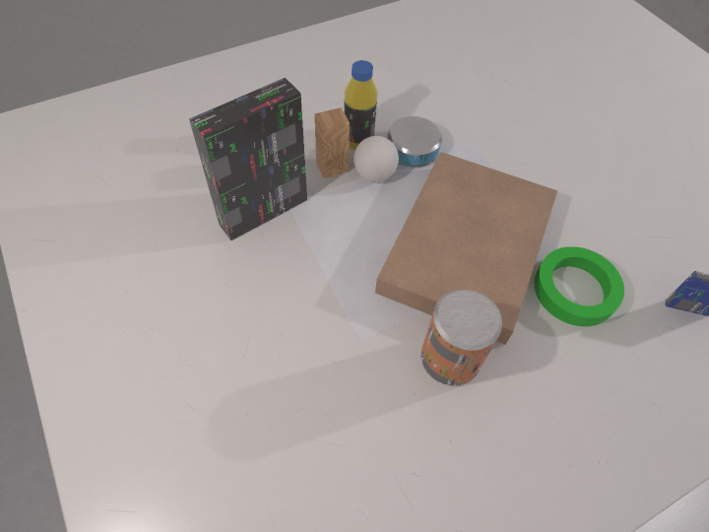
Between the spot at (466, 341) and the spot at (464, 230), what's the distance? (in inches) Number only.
8.5
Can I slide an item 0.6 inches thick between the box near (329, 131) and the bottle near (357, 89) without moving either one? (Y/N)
Y
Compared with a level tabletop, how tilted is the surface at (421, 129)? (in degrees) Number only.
0
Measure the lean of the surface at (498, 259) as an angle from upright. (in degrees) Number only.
90
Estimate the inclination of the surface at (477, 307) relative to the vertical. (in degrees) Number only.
90
